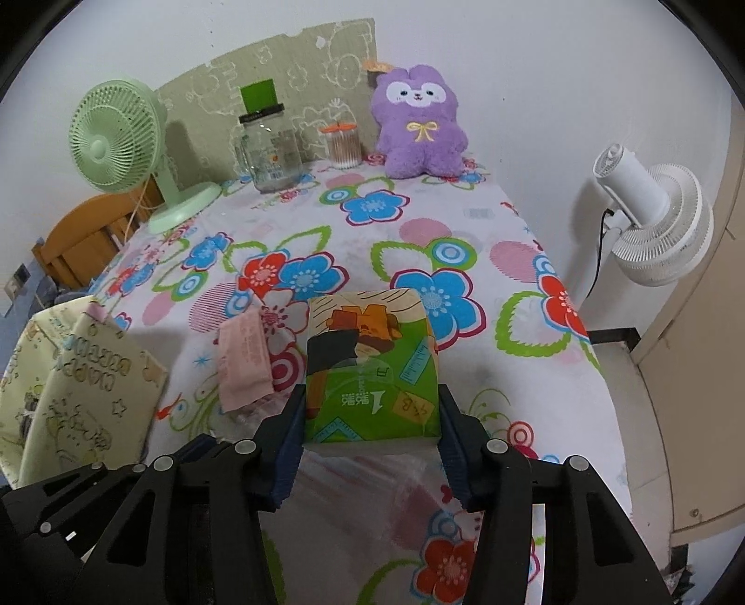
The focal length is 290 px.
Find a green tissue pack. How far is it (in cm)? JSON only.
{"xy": [372, 372], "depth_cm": 10.7}
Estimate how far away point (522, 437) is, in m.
0.139
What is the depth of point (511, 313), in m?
0.199
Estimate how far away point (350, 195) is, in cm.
35.5
